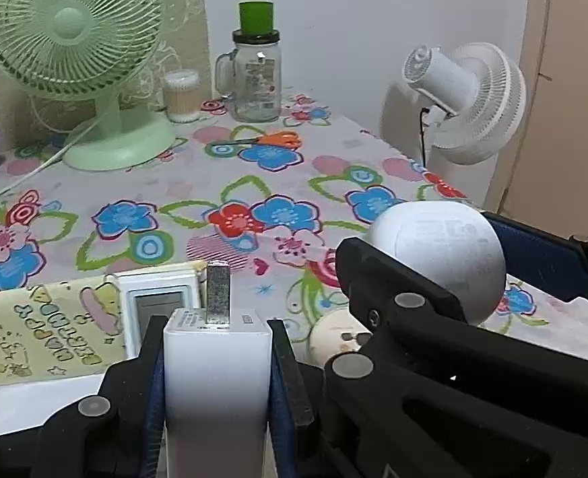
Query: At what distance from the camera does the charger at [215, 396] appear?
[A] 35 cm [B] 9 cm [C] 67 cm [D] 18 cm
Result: [B] 9 cm
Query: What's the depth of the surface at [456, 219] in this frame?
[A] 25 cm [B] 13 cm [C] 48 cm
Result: [B] 13 cm
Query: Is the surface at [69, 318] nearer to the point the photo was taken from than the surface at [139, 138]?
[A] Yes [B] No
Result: [A] Yes
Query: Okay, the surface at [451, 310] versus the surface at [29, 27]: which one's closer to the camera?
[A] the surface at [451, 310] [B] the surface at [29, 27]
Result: [A] the surface at [451, 310]
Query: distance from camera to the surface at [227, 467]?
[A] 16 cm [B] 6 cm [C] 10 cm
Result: [C] 10 cm
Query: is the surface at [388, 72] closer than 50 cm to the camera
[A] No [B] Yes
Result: [A] No
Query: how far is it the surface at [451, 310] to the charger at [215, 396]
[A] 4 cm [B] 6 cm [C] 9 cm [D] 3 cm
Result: [B] 6 cm
